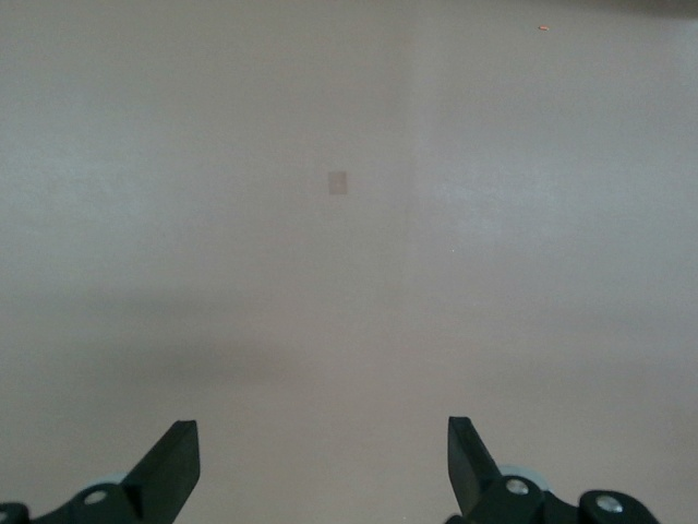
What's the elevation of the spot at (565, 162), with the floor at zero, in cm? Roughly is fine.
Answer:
0
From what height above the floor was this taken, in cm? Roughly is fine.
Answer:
56
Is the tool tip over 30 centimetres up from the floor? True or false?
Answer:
true
